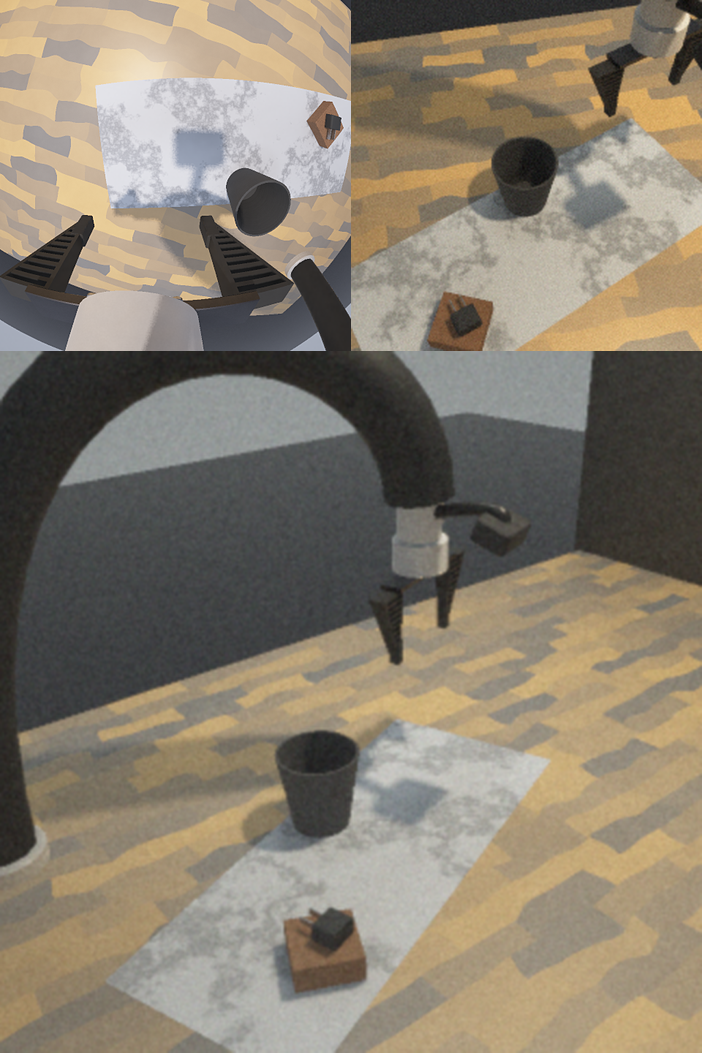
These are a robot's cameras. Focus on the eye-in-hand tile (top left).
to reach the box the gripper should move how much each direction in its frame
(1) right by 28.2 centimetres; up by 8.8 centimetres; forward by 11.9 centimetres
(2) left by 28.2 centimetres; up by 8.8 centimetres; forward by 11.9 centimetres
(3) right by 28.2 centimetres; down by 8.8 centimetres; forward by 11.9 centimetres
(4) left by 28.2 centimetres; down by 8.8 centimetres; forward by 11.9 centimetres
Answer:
(1) right by 28.2 centimetres; up by 8.8 centimetres; forward by 11.9 centimetres
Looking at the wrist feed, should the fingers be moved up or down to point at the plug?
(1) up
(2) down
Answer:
(1) up
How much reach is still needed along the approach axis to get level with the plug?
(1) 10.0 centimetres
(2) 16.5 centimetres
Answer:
(1) 10.0 centimetres
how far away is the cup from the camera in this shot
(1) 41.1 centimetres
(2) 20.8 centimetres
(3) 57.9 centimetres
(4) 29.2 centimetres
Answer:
(4) 29.2 centimetres
